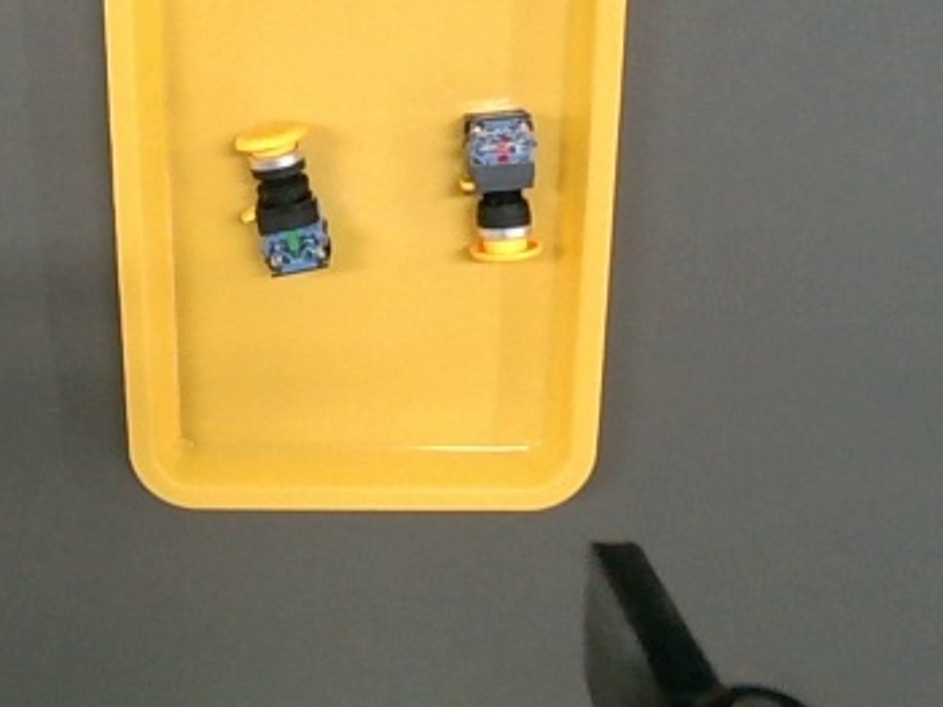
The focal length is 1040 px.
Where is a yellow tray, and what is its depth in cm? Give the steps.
Pixel: (409, 377)
Edge pixels: (116, 209), (611, 209)
Size in pixels = 611 − 116 = 495 px
Physical size ≈ 26.4 cm
Depth = focal length × physical size / size in pixels = 1040 × 26.4 / 495 = 55.5 cm
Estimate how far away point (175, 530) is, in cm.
63.4
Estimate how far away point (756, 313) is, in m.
0.592
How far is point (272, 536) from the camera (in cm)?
63.4
